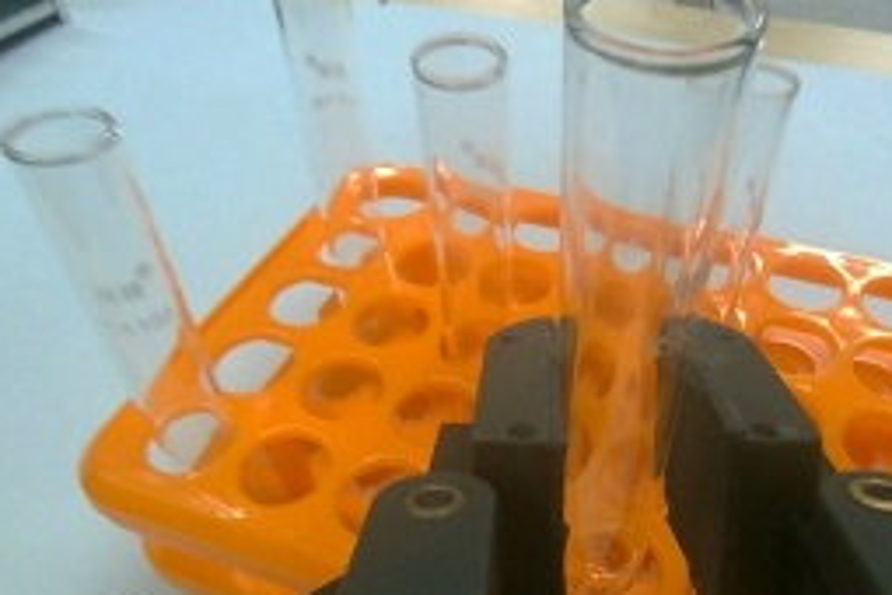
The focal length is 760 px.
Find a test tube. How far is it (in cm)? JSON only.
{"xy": [145, 313], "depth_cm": 12.5}
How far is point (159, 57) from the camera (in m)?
0.375
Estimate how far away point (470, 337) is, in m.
0.165
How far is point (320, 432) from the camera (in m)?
0.155
